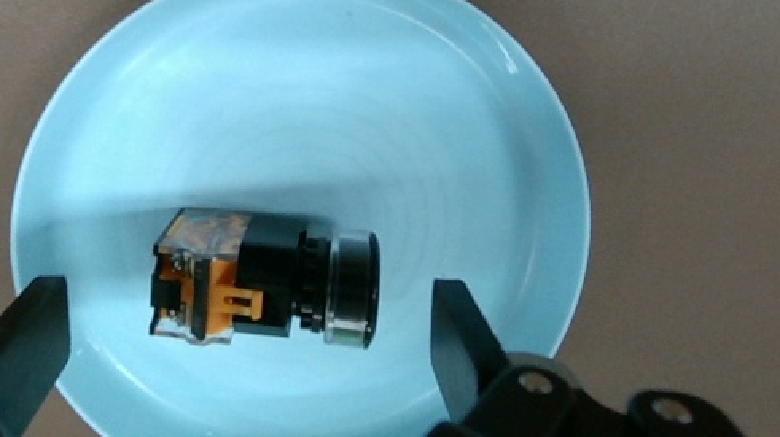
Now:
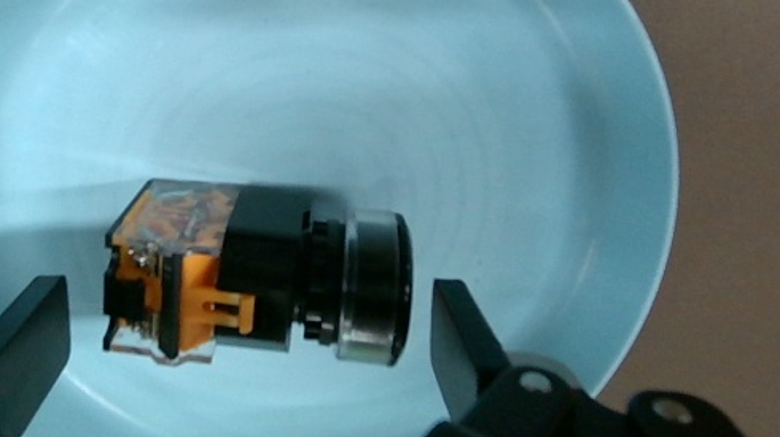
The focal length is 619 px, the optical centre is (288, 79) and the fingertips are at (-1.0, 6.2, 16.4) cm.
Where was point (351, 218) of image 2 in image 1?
[335, 236]
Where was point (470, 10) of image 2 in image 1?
[426, 76]
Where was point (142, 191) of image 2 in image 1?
[177, 215]
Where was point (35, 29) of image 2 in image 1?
[99, 94]
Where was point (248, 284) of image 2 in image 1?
[258, 283]
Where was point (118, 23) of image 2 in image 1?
[161, 87]
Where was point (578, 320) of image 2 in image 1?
[523, 318]
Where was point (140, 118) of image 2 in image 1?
[177, 159]
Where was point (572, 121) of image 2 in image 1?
[508, 160]
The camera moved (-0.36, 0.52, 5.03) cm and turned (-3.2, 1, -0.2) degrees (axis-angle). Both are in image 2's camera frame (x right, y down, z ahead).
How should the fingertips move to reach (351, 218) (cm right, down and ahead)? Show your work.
Same point in image 1: (335, 236)
Lens distortion: small
Without the rotation = (335, 236) rotated by (3.2, -1, 0.2) degrees = (323, 200)
Disparity in x = 323 - 351 = -28 px
Pixels from centre = 323 - 288 = 35 px
Depth = (focal length × move right - pixels from centre × move ahead) / disparity = (619 × (-0.36) - 35 × 5.03) / (-28) = (-222.84 - 176.05) / (-28) = -398.89 / (-28) = 14.2 cm
Right of the camera = (x - centre x) × depth / focal length = (351 - 288) × 14.2 / 619 = 1.4 cm
Down from the camera = (y - centre y) × depth / focal length = (218 - 79) × 14.2 / 619 = 3.2 cm
Offset = (right, down, depth) - fingertips = (1.4, 3.2, 14.2) - (-1.0, 6.2, 16.4) = (2.4, -3.0, -2.2) cm
Is that point where the fingertips would close? no
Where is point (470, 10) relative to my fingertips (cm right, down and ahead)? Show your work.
Same point in image 1: (426, 76)
Lens distortion: small
Without the rotation = (426, 76) rotated by (3.2, -1, 0.2) degrees = (415, 42)
Disparity in x = 415 - 470 = -55 px
Pixels from centre = 415 - 288 = 127 px
Depth = (focal length × move right - pixels from centre × move ahead) / disparity = (619 × (-0.36) - 127 × 5.03) / (-55) = (-222.84 - 638.81) / (-55) = -861.65 / (-55) = 15.7 cm
Right of the camera = (x - centre x) × depth / focal length = (470 - 288) × 15.7 / 619 = 4.6 cm
Down from the camera = (y - centre y) × depth / focal length = (10 - 79) × 15.7 / 619 = -1.8 cm
Offset = (right, down, depth) - fingertips = (4.6, -1.8, 15.7) - (-1.0, 6.2, 16.4) = (5.6, -8.0, -0.7) cm
Is that point where the fingertips would close? no
